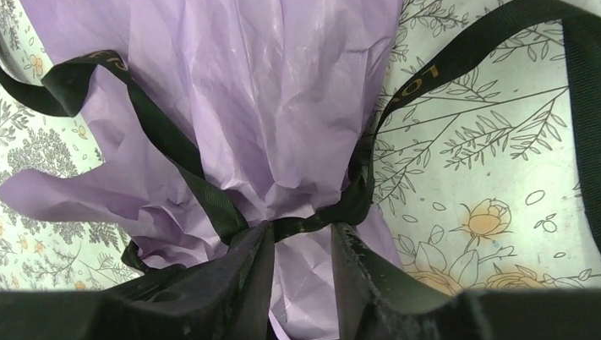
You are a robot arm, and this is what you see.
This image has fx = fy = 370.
Range to the point at x=282, y=68?
A: 13 cm B: 8 cm C: 5 cm
A
Let me check the distance from the point at x=282, y=68 to the point at x=430, y=72.
A: 2 cm B: 4 cm C: 1 cm D: 7 cm
D
Compared with the point at x=202, y=298, is the point at x=150, y=20 closer to the camera?
A: No B: Yes
A
